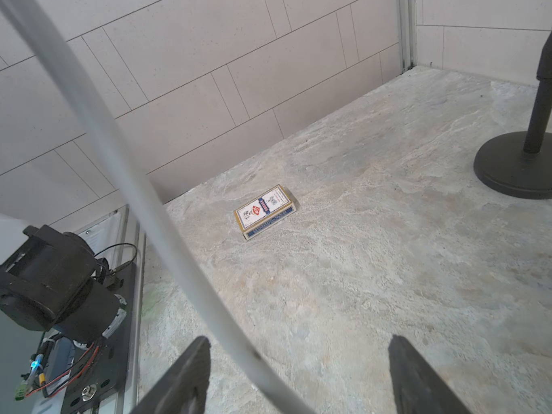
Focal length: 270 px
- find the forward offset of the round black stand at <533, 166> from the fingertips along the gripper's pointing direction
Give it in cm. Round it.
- About 25 cm along the axis.
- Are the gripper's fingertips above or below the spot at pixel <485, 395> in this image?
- The gripper's fingertips appear above the spot at pixel <485, 395> in the image.
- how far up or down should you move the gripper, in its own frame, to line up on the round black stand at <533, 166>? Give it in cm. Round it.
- Move 3 cm down.
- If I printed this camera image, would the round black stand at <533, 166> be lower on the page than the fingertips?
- No.
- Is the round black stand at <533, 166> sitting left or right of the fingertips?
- Right.
